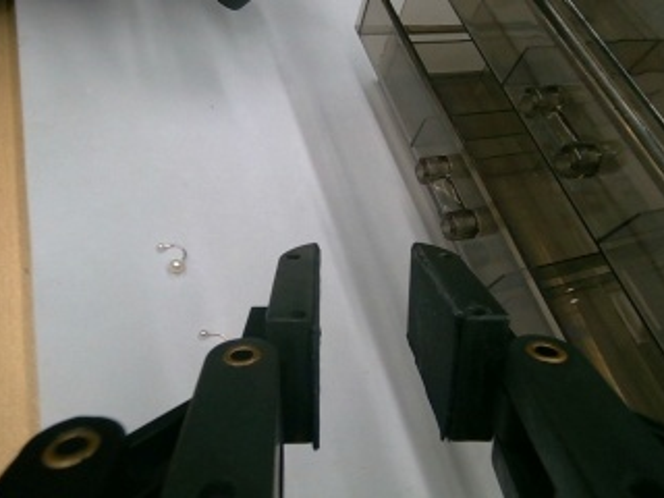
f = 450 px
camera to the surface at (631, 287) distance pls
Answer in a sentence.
It's roughly 0.14 metres from the lens.

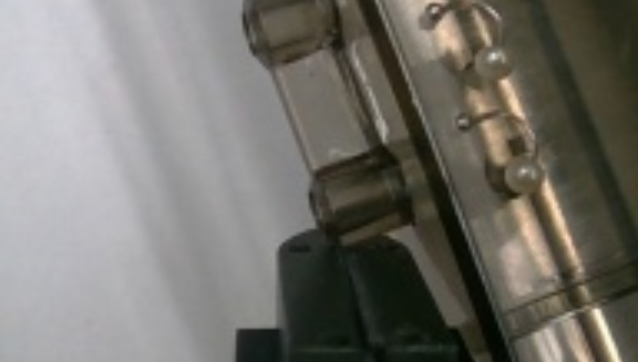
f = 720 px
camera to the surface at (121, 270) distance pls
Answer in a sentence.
It's roughly 0.14 metres from the lens.

